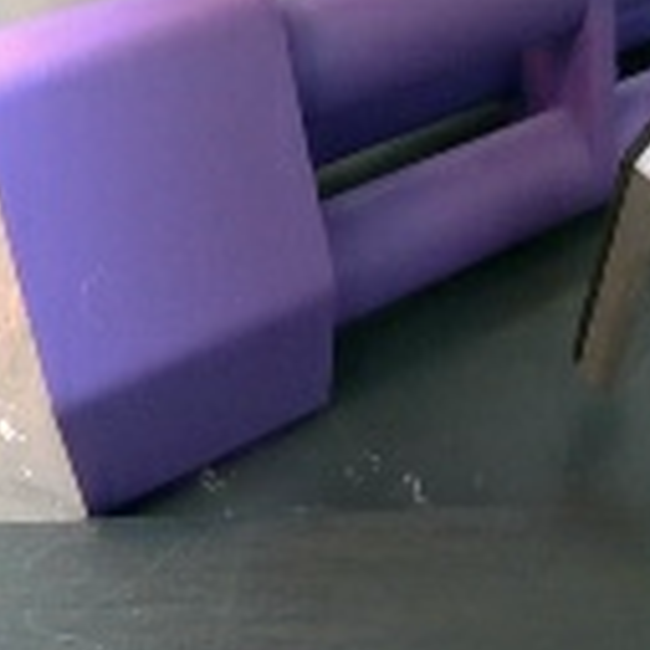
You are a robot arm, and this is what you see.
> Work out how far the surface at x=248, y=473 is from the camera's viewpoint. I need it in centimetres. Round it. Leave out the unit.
13
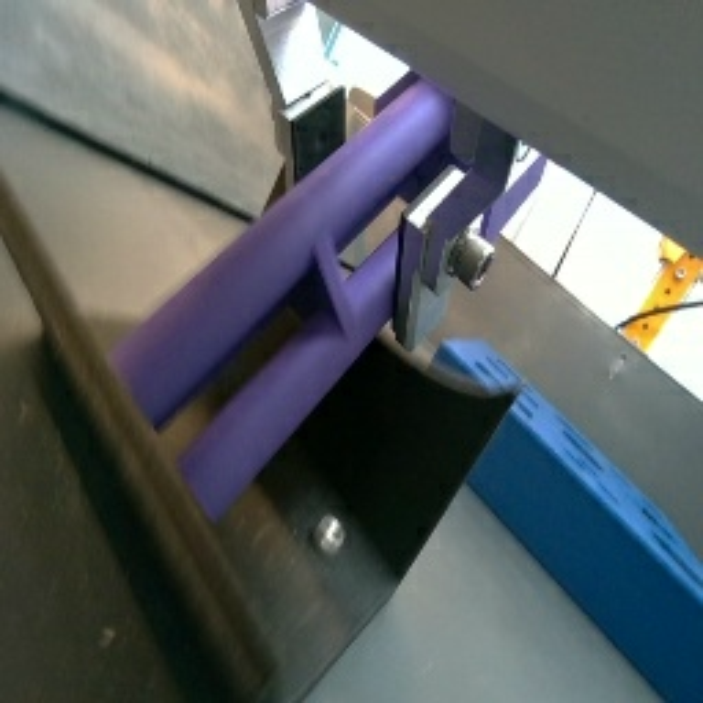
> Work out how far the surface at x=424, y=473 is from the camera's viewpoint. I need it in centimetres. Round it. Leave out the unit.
15
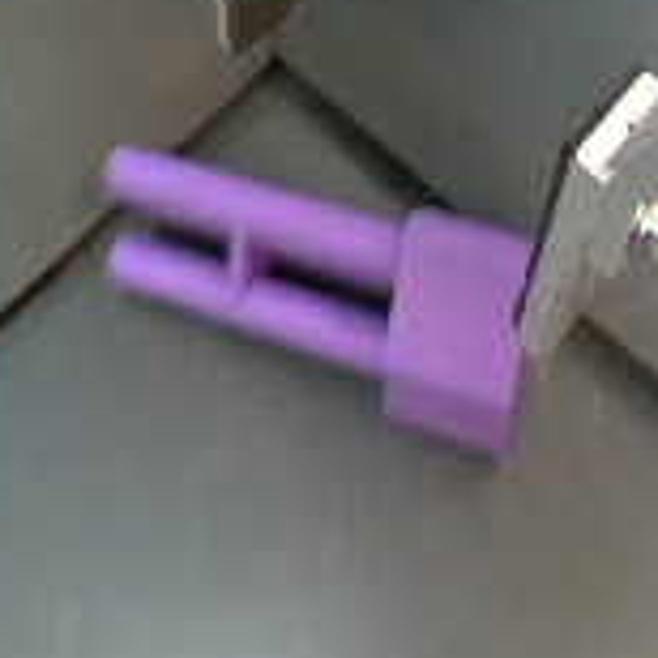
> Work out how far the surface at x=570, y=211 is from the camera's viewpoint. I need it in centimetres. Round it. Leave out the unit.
11
